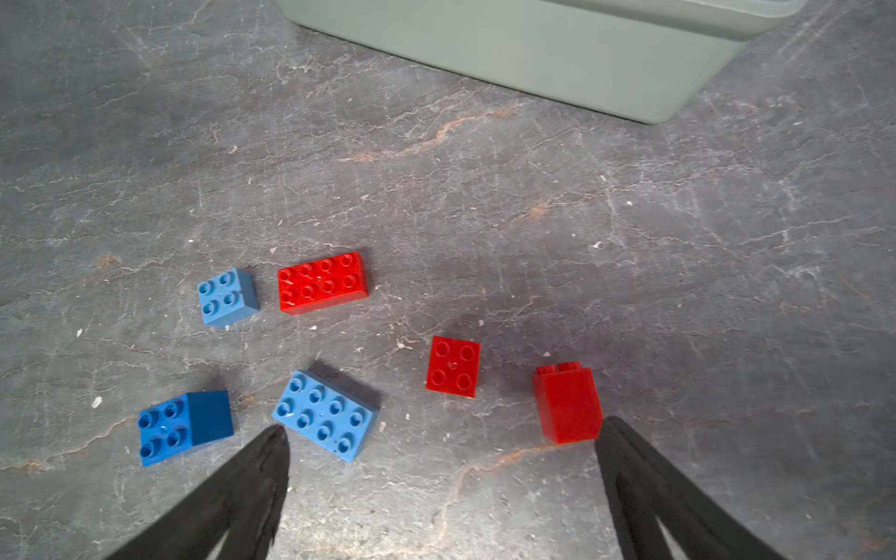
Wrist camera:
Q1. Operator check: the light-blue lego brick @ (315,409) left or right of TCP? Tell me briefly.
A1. Left, as far as I can tell.

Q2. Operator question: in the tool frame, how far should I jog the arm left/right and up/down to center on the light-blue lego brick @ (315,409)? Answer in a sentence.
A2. Shift 8.8 cm to the left and 8.8 cm down.

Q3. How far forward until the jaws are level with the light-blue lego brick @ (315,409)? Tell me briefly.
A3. Roughly 9.0 cm.

